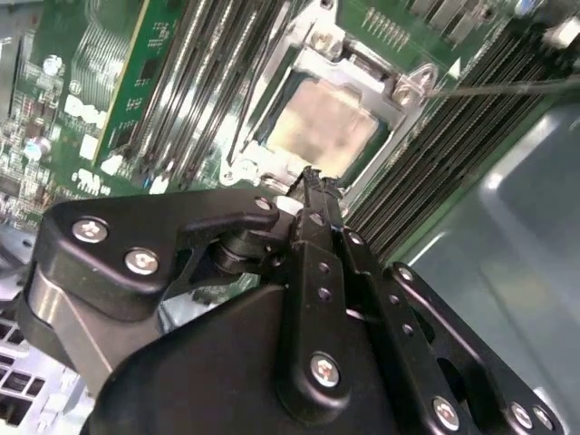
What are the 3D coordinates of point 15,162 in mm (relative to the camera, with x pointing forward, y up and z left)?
(188, 28, 144)

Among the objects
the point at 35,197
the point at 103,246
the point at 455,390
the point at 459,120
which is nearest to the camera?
the point at 103,246

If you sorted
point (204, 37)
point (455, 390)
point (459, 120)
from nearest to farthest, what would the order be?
point (455, 390) < point (204, 37) < point (459, 120)

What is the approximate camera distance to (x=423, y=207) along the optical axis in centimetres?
20.4

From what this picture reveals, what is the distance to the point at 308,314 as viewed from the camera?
0.07m

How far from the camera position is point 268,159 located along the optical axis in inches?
7.12

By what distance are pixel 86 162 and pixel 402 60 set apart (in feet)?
0.54

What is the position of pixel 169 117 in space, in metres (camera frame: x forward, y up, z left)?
(0.172, 0.047, 0.057)

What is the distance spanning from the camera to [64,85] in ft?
0.54

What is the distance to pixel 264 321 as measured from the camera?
0.07m

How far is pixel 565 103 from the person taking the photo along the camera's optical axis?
16.9cm

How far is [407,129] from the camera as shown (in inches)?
6.97

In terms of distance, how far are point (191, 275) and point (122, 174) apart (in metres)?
0.12

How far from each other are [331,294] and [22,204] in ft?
0.66

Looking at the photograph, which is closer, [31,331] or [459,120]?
[31,331]

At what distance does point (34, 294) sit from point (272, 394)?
0.167 ft

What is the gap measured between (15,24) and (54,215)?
9.6cm

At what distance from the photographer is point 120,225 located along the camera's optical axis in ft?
0.24

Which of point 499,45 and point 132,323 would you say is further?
point 499,45

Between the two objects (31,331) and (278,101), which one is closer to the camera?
(31,331)

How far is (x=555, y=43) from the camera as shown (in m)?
0.14

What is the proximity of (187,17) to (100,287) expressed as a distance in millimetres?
128

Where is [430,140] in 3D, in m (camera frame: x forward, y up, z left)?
(0.181, 0.038, -0.072)
